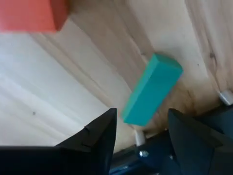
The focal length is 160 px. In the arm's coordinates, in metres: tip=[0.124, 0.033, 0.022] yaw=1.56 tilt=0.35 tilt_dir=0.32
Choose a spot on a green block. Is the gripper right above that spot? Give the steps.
Green block: at (151, 89)
Spot straight below the gripper: (138, 89)
Error right in the image ≈ 0.010 m
Error up in the image ≈ 0.001 m
Image right, in the arm's axes = (cos(yaw), sin(yaw)) = (cos(1.56), sin(1.56)) = (0.011, 1.000)
Image up, in the arm's axes = (-sin(yaw), cos(yaw)) = (-1.000, 0.011)
Move = error right · image right + error up · image up = 0.010 · (0.011, 1.000) + 0.001 · (-1.000, 0.011) = (-0.001, 0.010) m
Target = tip + move = (0.124, 0.033) + (-0.001, 0.010) = (0.123, 0.043) m
Length of the move = √((-0.001)² + 0.010²) = 0.010 m
Lined up (within 0.02 m)? 0.010 < 0.02, so yes
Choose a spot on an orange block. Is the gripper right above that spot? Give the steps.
Orange block: at (24, 14)
Spot straight below the gripper: (138, 89)
Error right in the image ≈ -0.056 m
Error up in the image ≈ 0.066 m
Image right, in the arm's axes = (cos(yaw), sin(yaw)) = (cos(1.56), sin(1.56)) = (0.011, 1.000)
Image up, in the arm's axes = (-sin(yaw), cos(yaw)) = (-1.000, 0.011)
Move = error right · image right + error up · image up = -0.056 · (0.011, 1.000) + 0.066 · (-1.000, 0.011) = (-0.067, -0.055) m
Target = tip + move = (0.124, 0.033) + (-0.067, -0.055) = (0.057, -0.022) m
Length of the move = √((-0.067)² + (-0.055)²) = 0.087 m
Lined up (within 0.02 m)? 0.087 ≥ 0.02, so no
